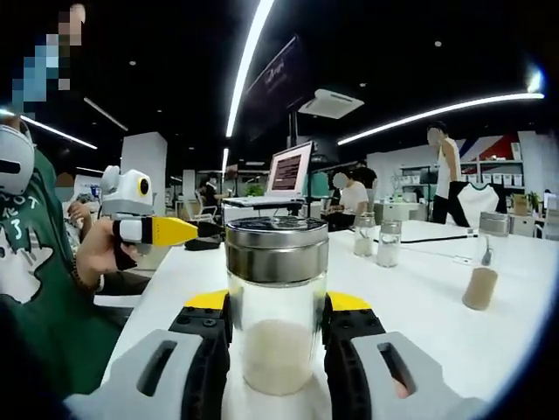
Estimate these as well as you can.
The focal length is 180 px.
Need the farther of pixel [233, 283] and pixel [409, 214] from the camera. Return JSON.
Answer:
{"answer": "pixel [409, 214]"}
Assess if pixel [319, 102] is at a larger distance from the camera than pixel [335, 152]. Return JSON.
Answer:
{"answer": true}
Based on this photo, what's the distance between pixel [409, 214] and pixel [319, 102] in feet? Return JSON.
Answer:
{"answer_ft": 8.6}
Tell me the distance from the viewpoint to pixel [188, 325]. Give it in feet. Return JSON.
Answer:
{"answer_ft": 0.2}
